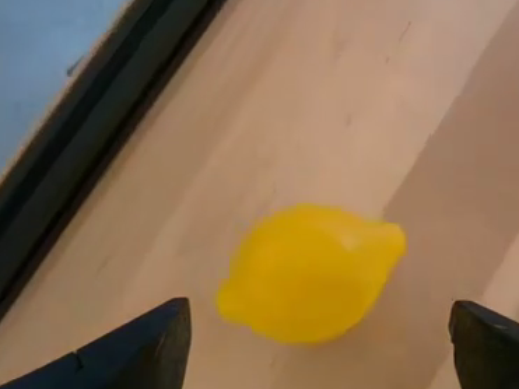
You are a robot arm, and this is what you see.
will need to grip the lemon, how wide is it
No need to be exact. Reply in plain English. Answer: Just about 0.05 m.
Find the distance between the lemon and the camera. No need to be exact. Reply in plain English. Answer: 0.13 m.
